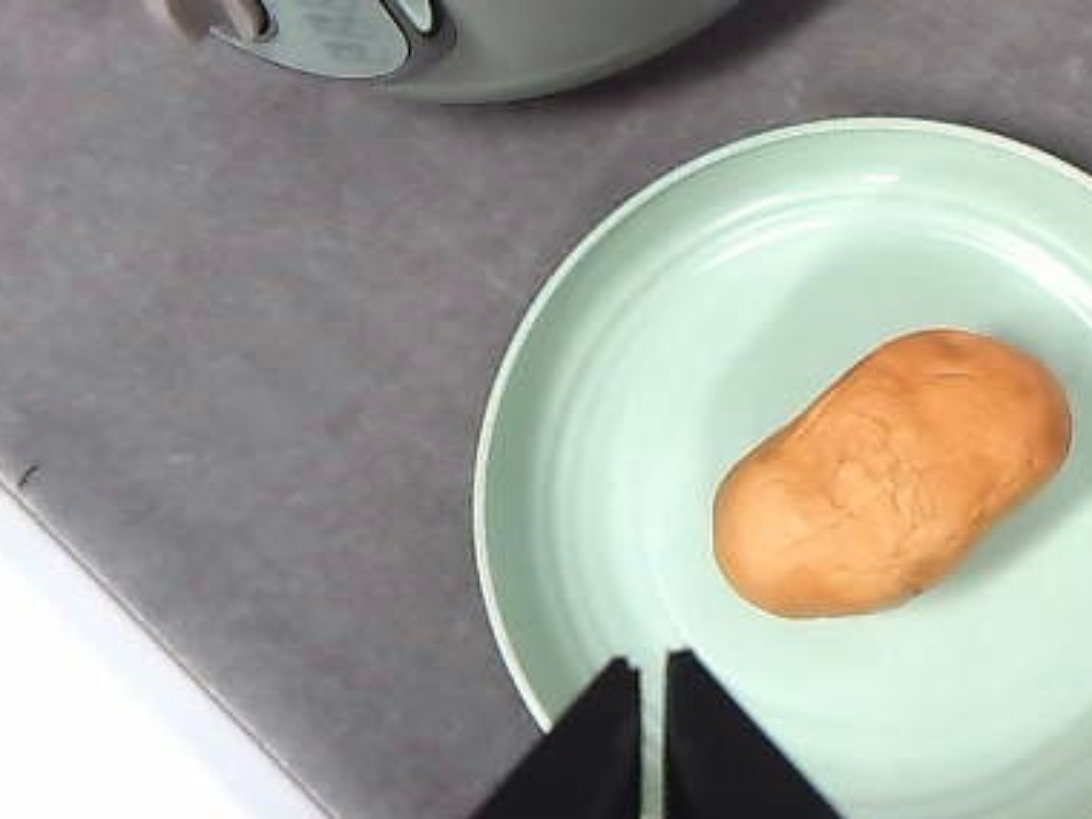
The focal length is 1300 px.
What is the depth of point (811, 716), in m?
0.33
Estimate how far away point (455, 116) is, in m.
0.41
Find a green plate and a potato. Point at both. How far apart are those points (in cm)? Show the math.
Green plate: at (989, 722), depth ≈ 32.4 cm
Potato: at (857, 507), depth ≈ 29.7 cm
Gap across the image ≈ 6.7 cm
Depth gap = 32.4 − 29.7 = 2.7 cm
Distance = √(gap across the image² + depth gap²) = √(6.7² + 2.7²) = 7.2 cm
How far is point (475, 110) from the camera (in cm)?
41.2
